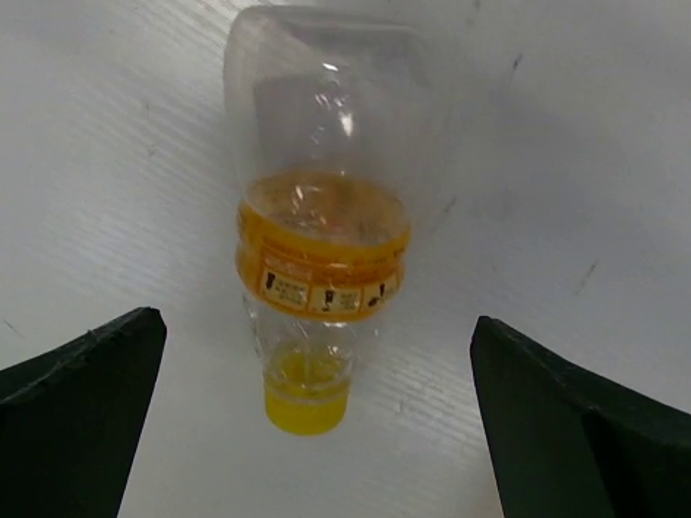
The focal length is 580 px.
1. Okay, the spot at pixel (498,410) versus the spot at pixel (602,288): which one's closer to the camera?
spot at pixel (498,410)
2. Depth estimate for the spot at pixel (650,426), please. Answer in centimeters. Leave out the unit.
7.6
3. What is the distance between the camera and the spot at pixel (555,284)? Answer in centimeters. Leave out the unit.
22.7
4. From where this photo was taken, how far away is the spot at pixel (21,265)? Answer in centimeters. Leave out the unit.
22.5
5. Find the distance between the spot at pixel (131,174) and the camera. Answer in centimeters. Leave out the unit.
21.1
6. Camera distance of the spot at pixel (568,306)? Answer in centimeters. Leave out the unit.
23.1
